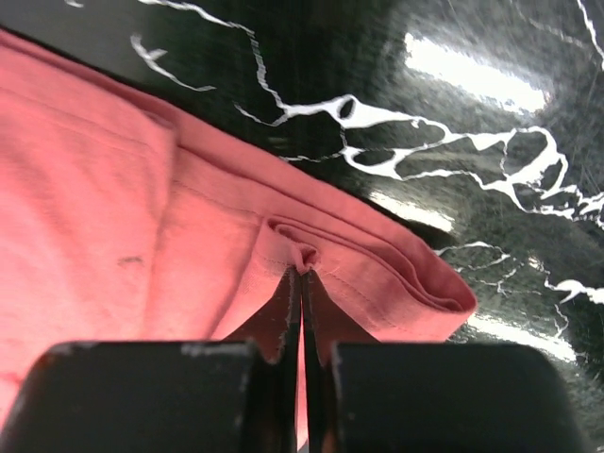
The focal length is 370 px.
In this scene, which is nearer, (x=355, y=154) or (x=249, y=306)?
(x=355, y=154)

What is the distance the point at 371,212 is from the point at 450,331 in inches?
2.44

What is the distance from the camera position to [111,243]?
0.161 m

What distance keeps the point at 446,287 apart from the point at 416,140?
0.206 ft

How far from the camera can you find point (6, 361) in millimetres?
223

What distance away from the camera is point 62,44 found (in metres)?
0.119

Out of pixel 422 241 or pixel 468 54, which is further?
pixel 422 241

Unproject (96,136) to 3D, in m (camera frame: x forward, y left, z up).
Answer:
(0.133, 0.076, 0.034)

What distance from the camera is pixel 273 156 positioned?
13.4cm

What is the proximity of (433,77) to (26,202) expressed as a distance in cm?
16.1

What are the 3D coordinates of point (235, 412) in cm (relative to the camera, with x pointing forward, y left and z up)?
(3.2, 0.6, -1.6)

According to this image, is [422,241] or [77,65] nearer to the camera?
[77,65]

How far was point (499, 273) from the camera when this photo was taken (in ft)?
0.513

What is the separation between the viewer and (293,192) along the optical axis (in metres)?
0.141

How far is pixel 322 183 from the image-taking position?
0.138 metres

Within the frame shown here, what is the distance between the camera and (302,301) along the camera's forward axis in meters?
0.112

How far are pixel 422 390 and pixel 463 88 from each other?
109 mm

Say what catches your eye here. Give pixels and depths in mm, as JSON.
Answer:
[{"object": "layered hem", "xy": [377, 269], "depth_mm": 151}]
